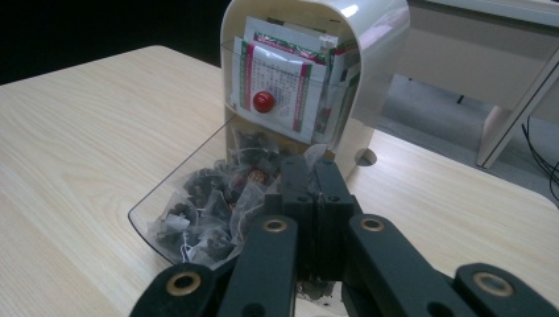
Operator: Find which of pixel (292, 202) and the red knob near (263, 101) lies farther from the camera.
Robot: red knob near (263, 101)
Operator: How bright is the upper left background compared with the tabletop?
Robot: The upper left background is almost black, while the tabletop is much brighter.
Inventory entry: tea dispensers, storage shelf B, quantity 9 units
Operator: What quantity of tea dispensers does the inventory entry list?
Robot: The entry lists 9 units.
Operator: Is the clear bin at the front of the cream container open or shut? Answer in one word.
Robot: Open
Operator: Please tell me the depth of pixel (485, 138) as seen from the camera. Measure in metres. A rough figure will do.
Robot: 1.59
Operator: What's the distance to the spot near (198, 218) from the camera position (metres)? A rough figure will do.
Robot: 0.26
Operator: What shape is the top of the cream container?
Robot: The top of the container is rounded like an arch.
